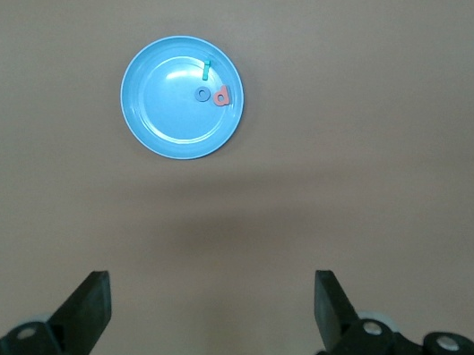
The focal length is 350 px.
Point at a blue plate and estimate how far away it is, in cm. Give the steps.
Location: (162, 125)
Endpoints: (138, 53), (226, 141)
Size in the image = √((226 - 138)² + (141 - 53)²) = 124 px
Actual size ≈ 19.9 cm
Depth = focal length × actual size / size in the image = 350 × 19.9 / 124 = 56.2 cm
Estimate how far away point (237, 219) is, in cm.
61.3
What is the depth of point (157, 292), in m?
0.634
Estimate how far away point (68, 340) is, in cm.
11.4
